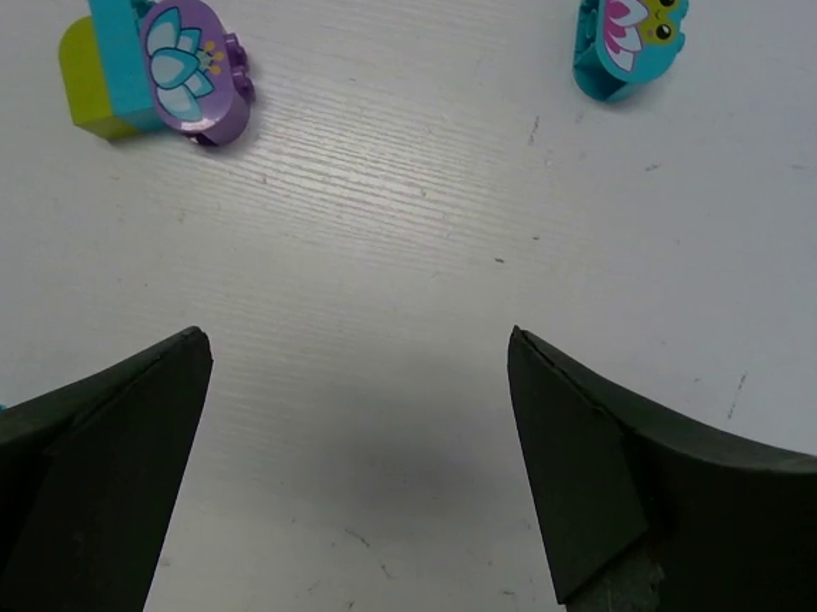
Is the gripper on the left-hand side of the purple lego seen at [203, 91]? (Y/N)
N
Is the teal-blue lego seen at [118, 2] located left of the jaws in this frame? (Y/N)
Y
